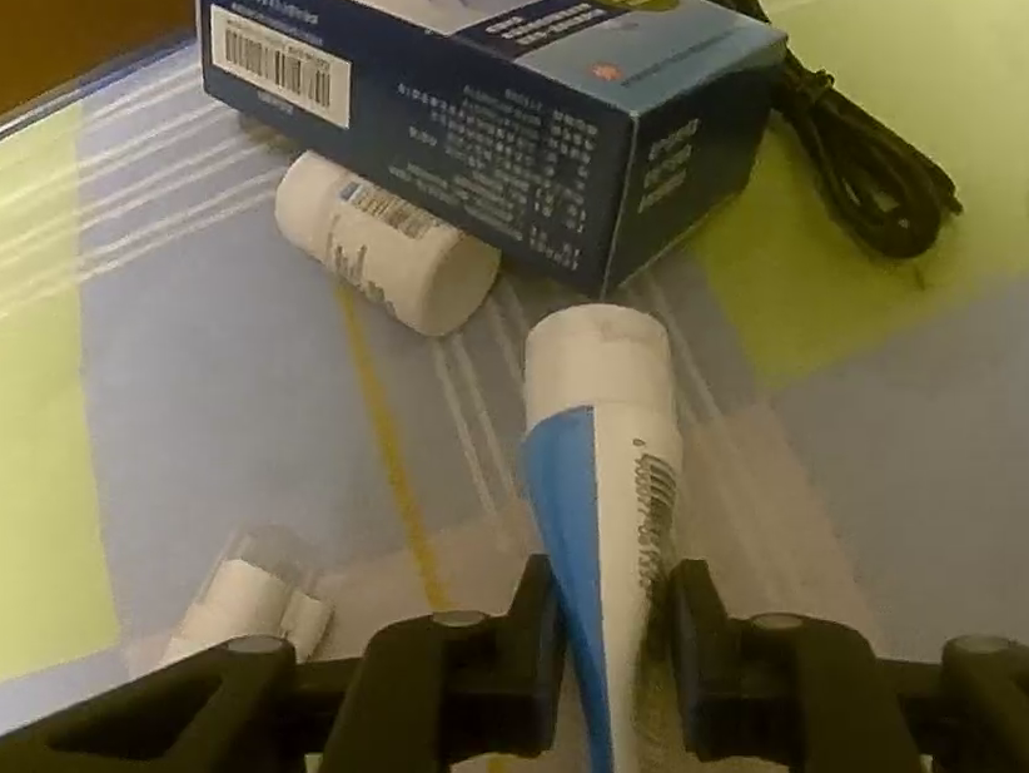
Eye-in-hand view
Operator: Reading the picture downward from its upper edge, which comes last, the white tube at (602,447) or the small white bottle at (430,273)?
Robot: the white tube
Operator: To push the white tube away from the small white bottle at (430,273), which side of the white tube does my hand go on, left or right, from the camera's view?
Robot: left
Operator: If the small white bottle at (430,273) slid into the white tube, which way would the white tube get knocked from the camera's view, left or right?
Robot: right
